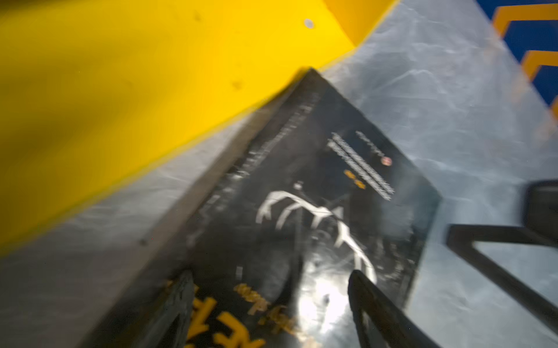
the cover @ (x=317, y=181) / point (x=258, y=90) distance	7.2 cm
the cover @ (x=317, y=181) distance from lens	13.0 cm
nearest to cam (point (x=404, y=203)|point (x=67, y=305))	point (x=67, y=305)
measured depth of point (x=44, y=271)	9.5 cm
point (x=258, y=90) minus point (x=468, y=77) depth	-10.5 cm
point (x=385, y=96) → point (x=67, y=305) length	26.6 cm
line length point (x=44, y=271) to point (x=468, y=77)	41.7 cm
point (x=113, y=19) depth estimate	11.9 cm
